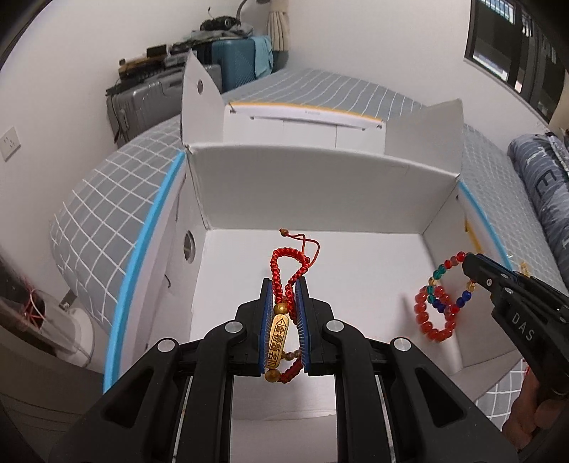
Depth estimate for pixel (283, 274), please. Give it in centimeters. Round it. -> Somewhere near 24 centimeters.
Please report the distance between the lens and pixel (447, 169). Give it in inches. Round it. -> It's 9 inches away.
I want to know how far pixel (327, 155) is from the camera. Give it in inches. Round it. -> 8 inches from the camera.
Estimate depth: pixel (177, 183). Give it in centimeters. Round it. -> I'd estimate 17 centimeters.
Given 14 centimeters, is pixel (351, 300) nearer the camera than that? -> no
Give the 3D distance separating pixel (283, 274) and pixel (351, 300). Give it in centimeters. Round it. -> They're about 8 centimeters apart.
